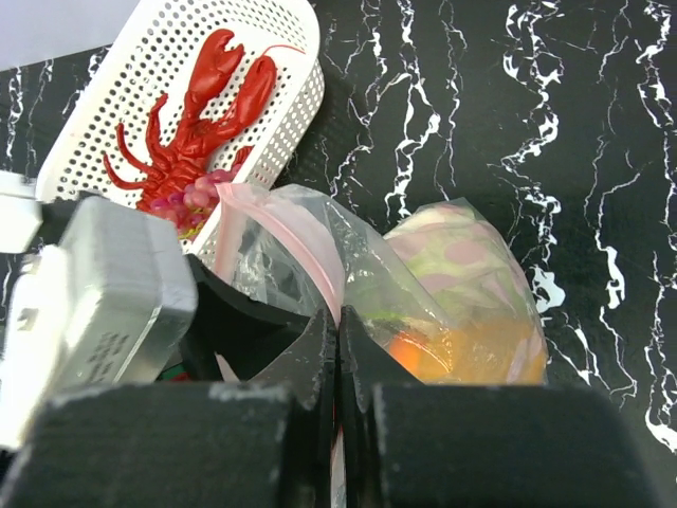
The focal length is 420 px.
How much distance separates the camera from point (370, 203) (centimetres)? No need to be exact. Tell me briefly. The depth of point (370, 203) is 43 cm.
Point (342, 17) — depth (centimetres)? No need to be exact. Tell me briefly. Measured from the camera, point (342, 17) is 47 cm away.
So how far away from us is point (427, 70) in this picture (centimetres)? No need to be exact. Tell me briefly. From where the picture was taken, point (427, 70) is about 43 cm away.
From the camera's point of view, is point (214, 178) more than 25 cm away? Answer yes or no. Yes.
